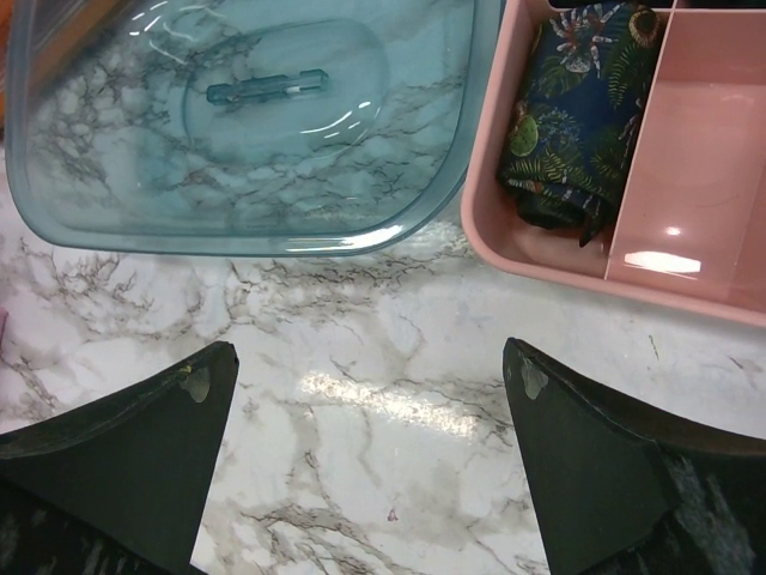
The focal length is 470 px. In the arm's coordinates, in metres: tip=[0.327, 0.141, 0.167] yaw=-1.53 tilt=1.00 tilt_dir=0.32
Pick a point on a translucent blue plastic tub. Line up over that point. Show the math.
Translucent blue plastic tub: pixel (224, 126)
Going straight down, the gripper lands at: (476, 336)
Offset right in the image ≈ -0.191 m
Offset up in the image ≈ 0.164 m
Image right, in the arm's axes = (cos(yaw), sin(yaw)) = (cos(-1.53), sin(-1.53)) = (0.041, -0.999)
Image up, in the arm's axes = (-sin(yaw), cos(yaw)) = (0.999, 0.041)
Move = offset right · image right + offset up · image up = -0.191 · (0.041, -0.999) + 0.164 · (0.999, 0.041) = (0.156, 0.198) m
Target = tip + move = (0.327, 0.141) + (0.156, 0.198) = (0.483, 0.339) m
Length of the move = √(0.156² + 0.198²) = 0.252 m
Already lined up (within 0.02 m)? 0.252 ≥ 0.02, so no
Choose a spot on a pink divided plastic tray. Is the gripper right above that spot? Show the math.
Pink divided plastic tray: pixel (685, 248)
Going straight down, the gripper lands at: (476, 336)
Offset right in the image ≈ 0.111 m
Offset up in the image ≈ 0.045 m
Image right, in the arm's axes = (cos(yaw), sin(yaw)) = (cos(-1.53), sin(-1.53)) = (0.041, -0.999)
Image up, in the arm's axes = (-sin(yaw), cos(yaw)) = (0.999, 0.041)
Move = offset right · image right + offset up · image up = 0.111 · (0.041, -0.999) + 0.045 · (0.999, 0.041) = (0.050, -0.109) m
Target = tip + move = (0.327, 0.141) + (0.050, -0.109) = (0.377, 0.032) m
Length of the move = √(0.050² + (-0.109)²) = 0.120 m
Lined up (within 0.02 m)? 0.120 ≥ 0.02, so no
